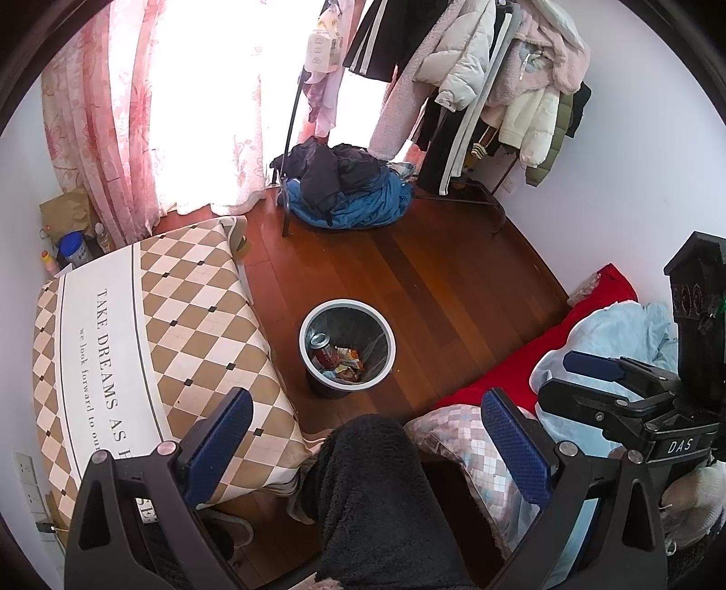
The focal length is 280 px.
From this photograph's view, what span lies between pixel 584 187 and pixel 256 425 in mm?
1925

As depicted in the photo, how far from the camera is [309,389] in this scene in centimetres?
87.9

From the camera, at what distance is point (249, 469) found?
351mm

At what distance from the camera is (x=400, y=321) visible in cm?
111.7

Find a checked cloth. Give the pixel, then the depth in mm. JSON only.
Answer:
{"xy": [150, 336], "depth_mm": 402}

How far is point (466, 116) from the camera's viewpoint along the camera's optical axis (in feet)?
2.842

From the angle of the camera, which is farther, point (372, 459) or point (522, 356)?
point (522, 356)

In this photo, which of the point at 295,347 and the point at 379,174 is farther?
the point at 379,174

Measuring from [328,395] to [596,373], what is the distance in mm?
783

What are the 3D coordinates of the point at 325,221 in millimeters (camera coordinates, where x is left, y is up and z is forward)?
(170, 375, 1164)

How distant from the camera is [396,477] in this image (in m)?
0.342

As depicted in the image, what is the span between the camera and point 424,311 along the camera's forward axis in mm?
1176

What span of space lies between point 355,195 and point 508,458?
1193 mm

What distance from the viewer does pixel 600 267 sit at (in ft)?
4.099

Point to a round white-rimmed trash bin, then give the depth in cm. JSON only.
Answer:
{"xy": [305, 330], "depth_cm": 69.0}

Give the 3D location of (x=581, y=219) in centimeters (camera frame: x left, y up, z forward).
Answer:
(-134.3, 54.8, 127.2)

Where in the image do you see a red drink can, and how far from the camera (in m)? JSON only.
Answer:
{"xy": [323, 350], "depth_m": 0.766}

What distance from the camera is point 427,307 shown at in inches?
46.85

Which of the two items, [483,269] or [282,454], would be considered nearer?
[282,454]

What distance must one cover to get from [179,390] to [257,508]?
1.699 ft
